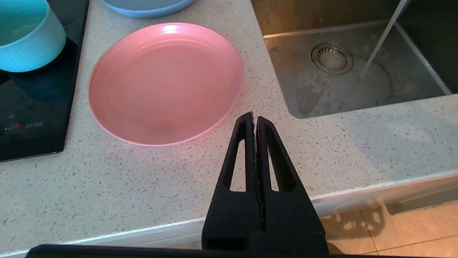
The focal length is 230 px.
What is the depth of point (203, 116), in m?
0.301
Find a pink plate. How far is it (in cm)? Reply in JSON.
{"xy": [166, 82], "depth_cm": 34.4}
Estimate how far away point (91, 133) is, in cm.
30.5
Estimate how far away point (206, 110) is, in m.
0.306
